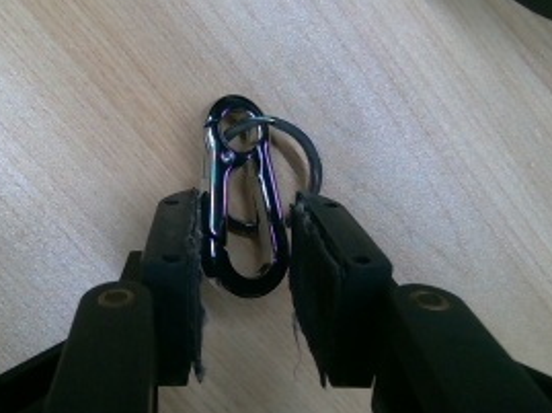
The width across the carabiner works out to 1.6 centimetres.
The estimated depth of the carabiner from the camera is 9.3 centimetres.
